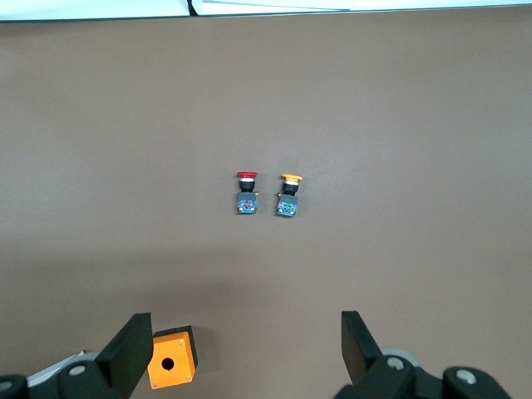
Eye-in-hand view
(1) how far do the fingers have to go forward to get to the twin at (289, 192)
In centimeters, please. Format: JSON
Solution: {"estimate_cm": 44.4}
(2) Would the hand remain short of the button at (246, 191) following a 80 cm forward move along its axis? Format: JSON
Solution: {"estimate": false}
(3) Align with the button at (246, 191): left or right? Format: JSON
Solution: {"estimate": "left"}
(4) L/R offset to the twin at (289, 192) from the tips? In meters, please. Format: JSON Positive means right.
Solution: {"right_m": 0.056}
